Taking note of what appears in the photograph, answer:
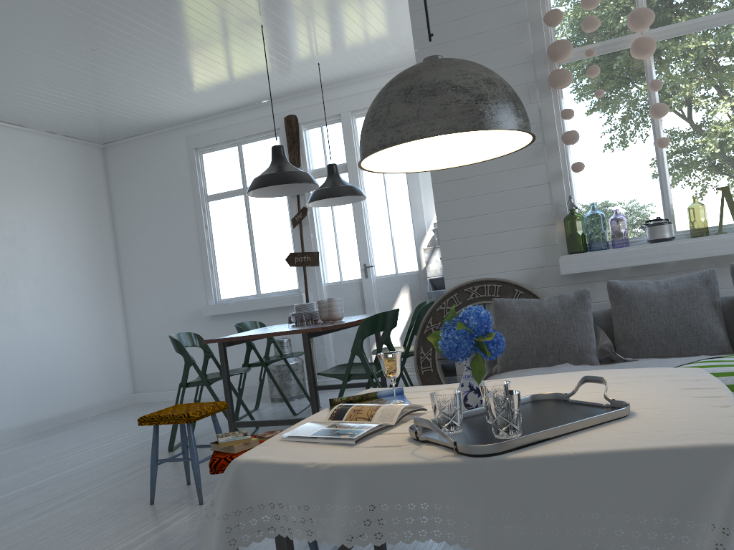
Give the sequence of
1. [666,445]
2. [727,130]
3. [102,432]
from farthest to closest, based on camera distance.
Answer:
1. [102,432]
2. [727,130]
3. [666,445]

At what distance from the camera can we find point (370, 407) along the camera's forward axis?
2188 mm

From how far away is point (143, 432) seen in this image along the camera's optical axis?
656 cm

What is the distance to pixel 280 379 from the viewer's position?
7.31 meters

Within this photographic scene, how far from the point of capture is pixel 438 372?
4.75m

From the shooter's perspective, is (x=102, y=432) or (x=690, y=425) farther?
(x=102, y=432)

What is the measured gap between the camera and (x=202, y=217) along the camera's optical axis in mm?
8409

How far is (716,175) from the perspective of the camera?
4246 millimetres

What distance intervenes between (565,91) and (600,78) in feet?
0.79

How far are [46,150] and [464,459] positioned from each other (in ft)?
26.4

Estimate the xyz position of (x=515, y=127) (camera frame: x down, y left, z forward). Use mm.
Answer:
(-487, -456, 1948)

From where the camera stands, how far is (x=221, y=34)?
231 inches

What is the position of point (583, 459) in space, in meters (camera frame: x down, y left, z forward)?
(0.41, -0.52, 1.52)

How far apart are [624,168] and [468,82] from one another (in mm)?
2945

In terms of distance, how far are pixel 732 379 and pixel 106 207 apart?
8.10 m

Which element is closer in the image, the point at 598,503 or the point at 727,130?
the point at 598,503

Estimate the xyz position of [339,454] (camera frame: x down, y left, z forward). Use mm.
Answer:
(478, 78, 1806)

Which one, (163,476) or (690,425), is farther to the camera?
(163,476)

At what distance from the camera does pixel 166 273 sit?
8664 millimetres

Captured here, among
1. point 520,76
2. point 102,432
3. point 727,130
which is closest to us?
point 727,130

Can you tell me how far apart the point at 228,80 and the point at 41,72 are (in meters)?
1.86

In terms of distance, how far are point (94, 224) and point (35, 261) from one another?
3.74 feet

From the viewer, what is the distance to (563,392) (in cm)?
225
